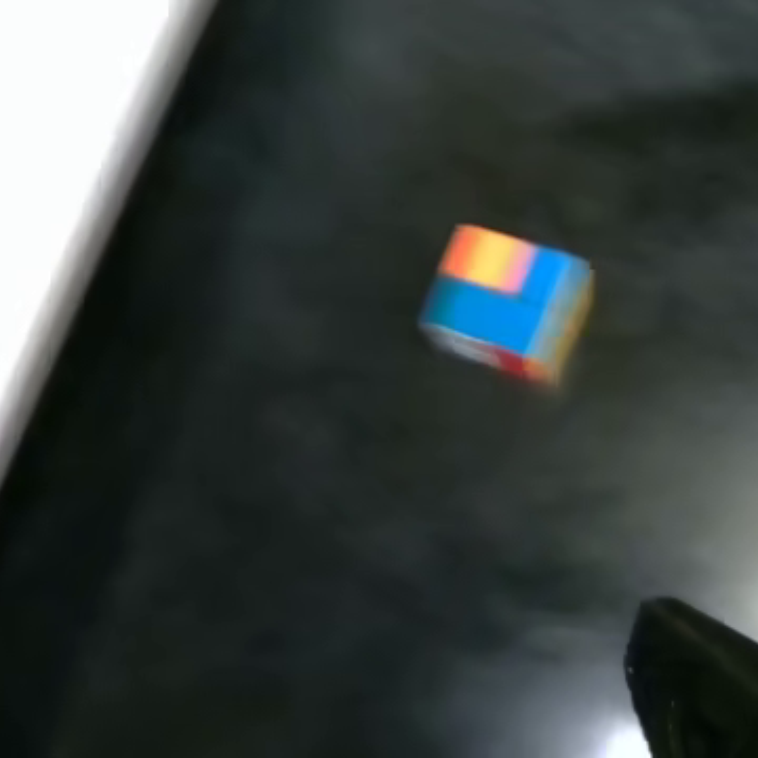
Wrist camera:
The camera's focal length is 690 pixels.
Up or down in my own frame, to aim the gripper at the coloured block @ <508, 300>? Move the gripper down.
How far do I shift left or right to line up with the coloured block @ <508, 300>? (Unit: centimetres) 8.2 centimetres to the right or so.
